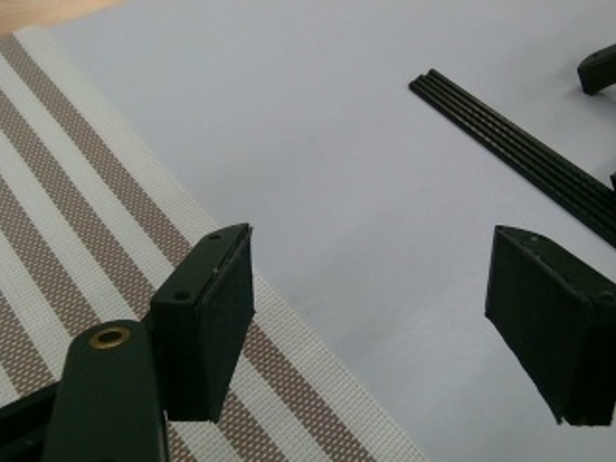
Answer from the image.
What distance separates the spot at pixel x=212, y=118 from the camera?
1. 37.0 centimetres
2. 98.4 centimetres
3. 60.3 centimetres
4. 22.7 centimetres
4.
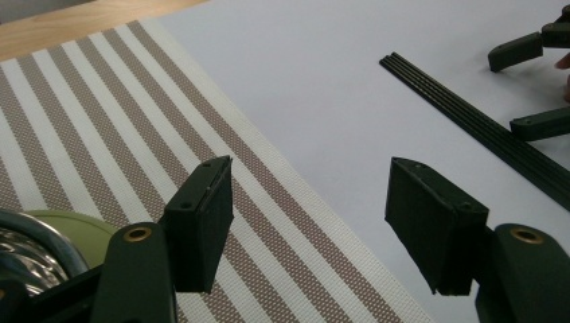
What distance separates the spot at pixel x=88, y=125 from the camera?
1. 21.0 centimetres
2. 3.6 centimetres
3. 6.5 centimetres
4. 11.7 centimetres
1.
